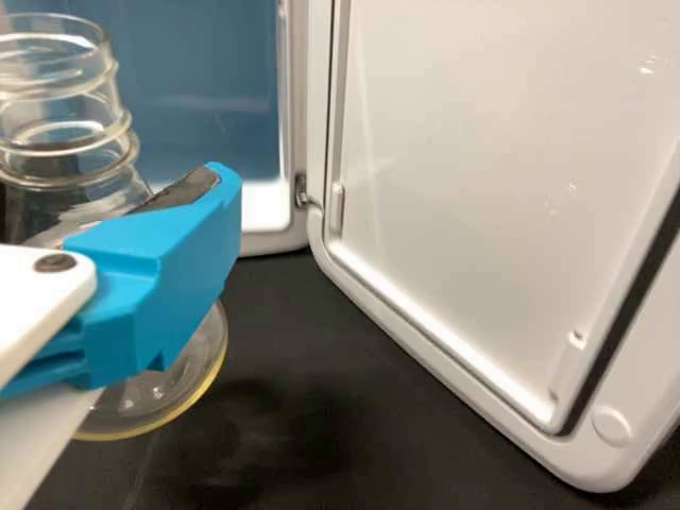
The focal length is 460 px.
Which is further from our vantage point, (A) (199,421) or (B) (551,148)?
(A) (199,421)

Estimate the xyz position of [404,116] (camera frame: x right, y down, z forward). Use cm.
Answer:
(3.6, -7.8, 26.1)

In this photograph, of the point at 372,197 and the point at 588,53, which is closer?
the point at 588,53

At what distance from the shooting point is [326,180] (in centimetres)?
34.0

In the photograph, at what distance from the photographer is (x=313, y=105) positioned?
331 millimetres

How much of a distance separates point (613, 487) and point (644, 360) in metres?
0.069

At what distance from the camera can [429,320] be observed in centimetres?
28.0

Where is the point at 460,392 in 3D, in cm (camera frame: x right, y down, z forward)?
(6.9, 8.0, 26.9)

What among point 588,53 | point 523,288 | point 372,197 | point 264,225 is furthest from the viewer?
point 264,225

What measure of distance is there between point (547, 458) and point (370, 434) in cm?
9.0

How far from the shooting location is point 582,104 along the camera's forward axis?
0.180m

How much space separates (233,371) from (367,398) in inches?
3.37

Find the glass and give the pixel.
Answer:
(64, 118)

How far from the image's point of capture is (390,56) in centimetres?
26.0

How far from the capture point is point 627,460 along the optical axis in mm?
199

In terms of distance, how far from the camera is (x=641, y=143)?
167mm

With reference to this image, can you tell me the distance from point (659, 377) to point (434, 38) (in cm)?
18.0

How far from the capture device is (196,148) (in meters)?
0.451
